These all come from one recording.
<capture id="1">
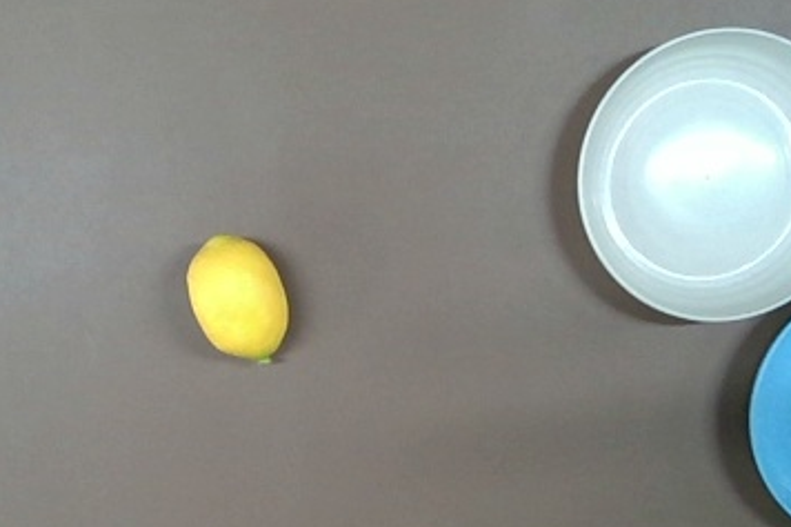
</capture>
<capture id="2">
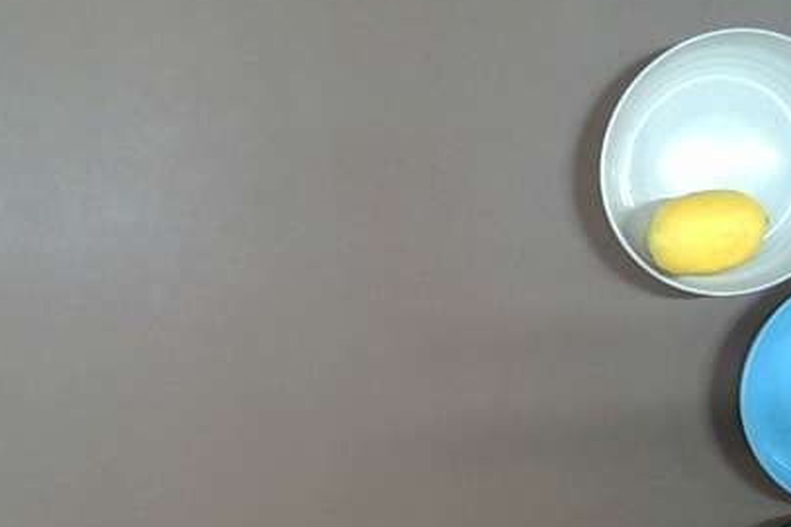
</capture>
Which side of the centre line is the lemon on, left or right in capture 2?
Right.
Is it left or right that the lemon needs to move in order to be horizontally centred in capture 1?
Right.
